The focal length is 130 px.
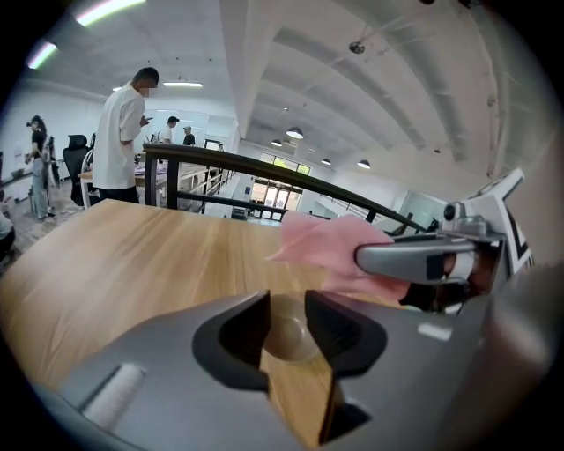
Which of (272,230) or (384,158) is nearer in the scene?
(272,230)

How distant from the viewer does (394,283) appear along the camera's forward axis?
0.338ft

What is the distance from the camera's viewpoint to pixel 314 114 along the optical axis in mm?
4149

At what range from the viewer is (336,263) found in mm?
133

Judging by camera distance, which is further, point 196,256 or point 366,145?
point 366,145

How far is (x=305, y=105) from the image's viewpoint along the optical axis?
12.330 ft

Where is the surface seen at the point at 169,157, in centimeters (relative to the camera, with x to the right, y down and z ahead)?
(-56.8, -33.1, 48.1)

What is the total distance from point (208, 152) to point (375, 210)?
1.296 metres

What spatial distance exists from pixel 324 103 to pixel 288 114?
5.400 feet

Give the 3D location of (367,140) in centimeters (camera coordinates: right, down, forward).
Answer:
(353.6, -372.1, 473.2)

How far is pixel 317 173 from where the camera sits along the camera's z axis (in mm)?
7270

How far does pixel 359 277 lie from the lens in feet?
0.407

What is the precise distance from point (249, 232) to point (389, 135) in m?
6.321

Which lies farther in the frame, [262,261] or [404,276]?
[262,261]

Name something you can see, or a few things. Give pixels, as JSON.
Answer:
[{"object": "white shirt", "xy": [119, 136]}]

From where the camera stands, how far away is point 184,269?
0.844ft

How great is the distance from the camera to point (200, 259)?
304 mm

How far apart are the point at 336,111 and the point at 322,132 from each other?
162.0 centimetres
